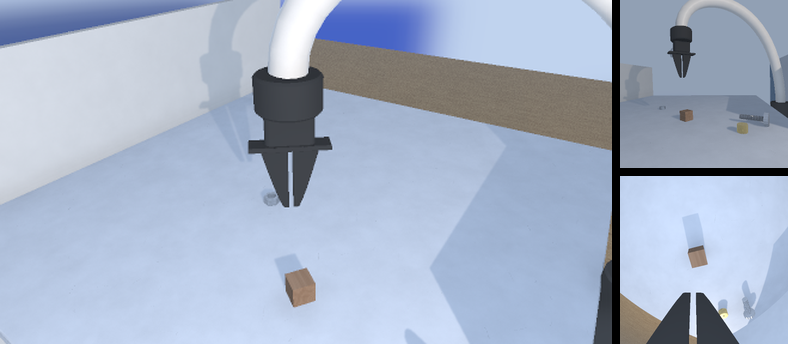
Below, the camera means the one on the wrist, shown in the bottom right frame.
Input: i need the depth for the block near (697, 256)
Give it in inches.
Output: The camera is 8.3 in from the block near (697, 256).
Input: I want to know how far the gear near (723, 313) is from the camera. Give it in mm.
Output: About 290 mm from the camera.
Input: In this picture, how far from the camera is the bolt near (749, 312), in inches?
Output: 11.6 in from the camera.
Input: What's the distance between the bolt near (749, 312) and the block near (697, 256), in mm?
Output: Looks like 242 mm.
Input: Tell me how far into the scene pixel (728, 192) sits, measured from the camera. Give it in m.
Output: I'd estimate 0.198 m.
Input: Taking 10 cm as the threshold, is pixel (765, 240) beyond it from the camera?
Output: yes
